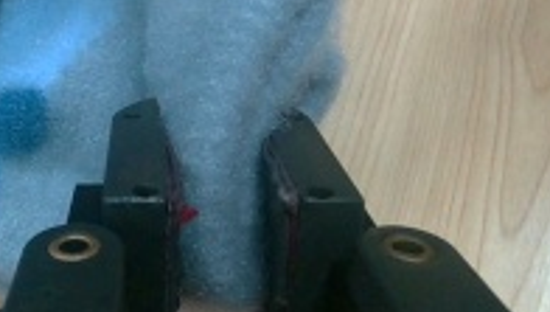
Query: 40 millimetres — is the point at (127,116) closer than that to the camera? Return a boolean.
Result: false
Query: What distance is the point at (383,240) from the camera at?
Result: 78 millimetres
Query: How far into the scene is the point at (57,257), counting from the camera?
Result: 64 millimetres
Query: If you measured from the camera, would the point at (352,60) or the point at (166,80) be closer?
Result: the point at (166,80)
Query: What's the camera's distance to the point at (203,29)?
Result: 98 millimetres
Query: How much distance separates the camera from the point at (91,215)?
Result: 80 millimetres
